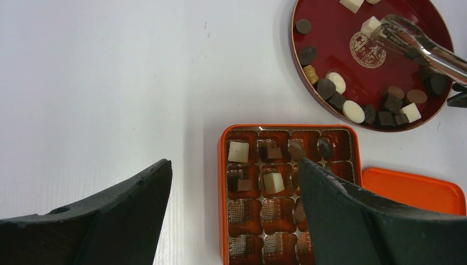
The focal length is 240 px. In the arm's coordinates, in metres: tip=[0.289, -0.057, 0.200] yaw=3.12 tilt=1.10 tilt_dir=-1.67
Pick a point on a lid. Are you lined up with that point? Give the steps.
Lid: at (428, 193)
Where the gripper would land if lowered straight down: (216, 175)
Gap right in the image ≈ 0.345 m
Gap up in the image ≈ -0.030 m
Image right, in the arm's axes = (cos(yaw), sin(yaw)) = (cos(3.12), sin(3.12)) = (-1.000, 0.022)
Image up, in the arm's axes = (-sin(yaw), cos(yaw)) = (-0.022, -1.000)
Move = gap right * image right + gap up * image up = 0.345 * (-1.000, 0.022) + (-0.030) * (-0.022, -1.000) = (-0.344, 0.038) m
Goal = tip + move = (0.289, -0.057) + (-0.344, 0.038) = (-0.055, -0.019) m
Length of the move = sqrt((-0.344)^2 + 0.038^2) = 0.346 m
Lined up (within 0.02 m)? 0.346 >= 0.02, so no
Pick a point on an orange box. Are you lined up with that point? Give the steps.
Orange box: at (270, 135)
Where the gripper would land if lowered straight down: (216, 175)
Gap right in the image ≈ 0.070 m
Gap up in the image ≈ 0.051 m
Image right, in the arm's axes = (cos(yaw), sin(yaw)) = (cos(3.12), sin(3.12)) = (-1.000, 0.022)
Image up, in the arm's axes = (-sin(yaw), cos(yaw)) = (-0.022, -1.000)
Move = gap right * image right + gap up * image up = 0.070 * (-1.000, 0.022) + 0.051 * (-0.022, -1.000) = (-0.071, -0.049) m
Goal = tip + move = (0.289, -0.057) + (-0.071, -0.049) = (0.218, -0.106) m
Length of the move = sqrt((-0.071)^2 + (-0.049)^2) = 0.086 m
Lined up (within 0.02 m)? 0.086 >= 0.02, so no
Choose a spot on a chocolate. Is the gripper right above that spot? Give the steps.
Chocolate: at (326, 86)
Where the gripper would land if lowered straight down: (216, 175)
Gap right in the image ≈ 0.167 m
Gap up in the image ≈ 0.133 m
Image right, in the arm's axes = (cos(yaw), sin(yaw)) = (cos(3.12), sin(3.12)) = (-1.000, 0.022)
Image up, in the arm's axes = (-sin(yaw), cos(yaw)) = (-0.022, -1.000)
Move = gap right * image right + gap up * image up = 0.167 * (-1.000, 0.022) + 0.133 * (-0.022, -1.000) = (-0.170, -0.129) m
Goal = tip + move = (0.289, -0.057) + (-0.170, -0.129) = (0.119, -0.186) m
Length of the move = sqrt((-0.170)^2 + (-0.129)^2) = 0.213 m
Lined up (within 0.02 m)? 0.213 >= 0.02, so no
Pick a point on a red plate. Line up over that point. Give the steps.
Red plate: at (383, 70)
Where the gripper would land if lowered straight down: (216, 175)
Gap right in the image ≈ 0.286 m
Gap up in the image ≈ 0.177 m
Image right, in the arm's axes = (cos(yaw), sin(yaw)) = (cos(3.12), sin(3.12)) = (-1.000, 0.022)
Image up, in the arm's axes = (-sin(yaw), cos(yaw)) = (-0.022, -1.000)
Move = gap right * image right + gap up * image up = 0.286 * (-1.000, 0.022) + 0.177 * (-0.022, -1.000) = (-0.290, -0.171) m
Goal = tip + move = (0.289, -0.057) + (-0.290, -0.171) = (-0.001, -0.228) m
Length of the move = sqrt((-0.290)^2 + (-0.171)^2) = 0.337 m
Lined up already (within 0.02 m)? 0.337 >= 0.02, so no
